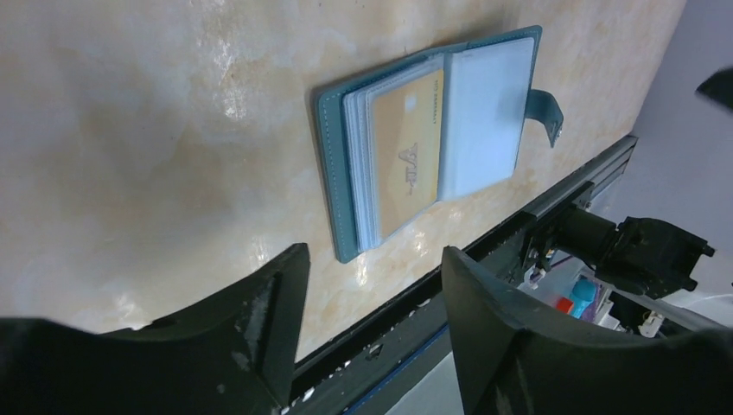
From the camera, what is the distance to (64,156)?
0.357ft

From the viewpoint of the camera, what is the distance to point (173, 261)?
0.147 m

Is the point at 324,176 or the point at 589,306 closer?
the point at 324,176

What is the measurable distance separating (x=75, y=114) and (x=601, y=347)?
5.36 inches

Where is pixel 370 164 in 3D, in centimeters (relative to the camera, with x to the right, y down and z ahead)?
(-0.1, -2.1, 18.5)

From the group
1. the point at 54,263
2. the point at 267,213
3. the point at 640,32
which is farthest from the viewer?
the point at 640,32

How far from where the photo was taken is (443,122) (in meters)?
0.217

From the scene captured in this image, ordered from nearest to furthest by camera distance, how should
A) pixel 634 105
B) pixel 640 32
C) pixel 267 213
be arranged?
pixel 267 213
pixel 640 32
pixel 634 105

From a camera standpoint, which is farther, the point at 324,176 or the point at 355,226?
the point at 355,226

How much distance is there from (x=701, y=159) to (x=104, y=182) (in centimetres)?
82.2

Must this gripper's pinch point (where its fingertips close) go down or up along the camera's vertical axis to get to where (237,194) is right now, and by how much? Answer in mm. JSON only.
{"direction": "up", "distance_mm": 25}

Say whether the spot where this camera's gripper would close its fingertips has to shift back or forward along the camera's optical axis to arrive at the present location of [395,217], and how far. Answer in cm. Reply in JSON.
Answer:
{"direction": "forward", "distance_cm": 7.1}

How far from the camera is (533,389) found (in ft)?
0.202

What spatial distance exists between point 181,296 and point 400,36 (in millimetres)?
154

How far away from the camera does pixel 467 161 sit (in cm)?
24.1

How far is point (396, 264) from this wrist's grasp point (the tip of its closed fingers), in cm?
12.4

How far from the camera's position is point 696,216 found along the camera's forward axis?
661 millimetres

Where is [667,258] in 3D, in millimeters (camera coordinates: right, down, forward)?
(326, 56, 408)

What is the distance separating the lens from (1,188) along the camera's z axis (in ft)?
0.336

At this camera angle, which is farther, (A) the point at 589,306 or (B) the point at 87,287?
(A) the point at 589,306

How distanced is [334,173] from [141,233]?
0.277 ft

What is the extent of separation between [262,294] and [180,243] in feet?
0.237

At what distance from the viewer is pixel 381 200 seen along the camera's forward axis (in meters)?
0.203

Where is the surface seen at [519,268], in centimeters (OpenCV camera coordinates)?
(18.7, 7.8, 47.5)

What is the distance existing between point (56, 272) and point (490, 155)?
229 millimetres

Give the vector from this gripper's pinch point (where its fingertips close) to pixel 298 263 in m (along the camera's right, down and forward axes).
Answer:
(-0.026, 0.000, -0.019)

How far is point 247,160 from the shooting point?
0.151m
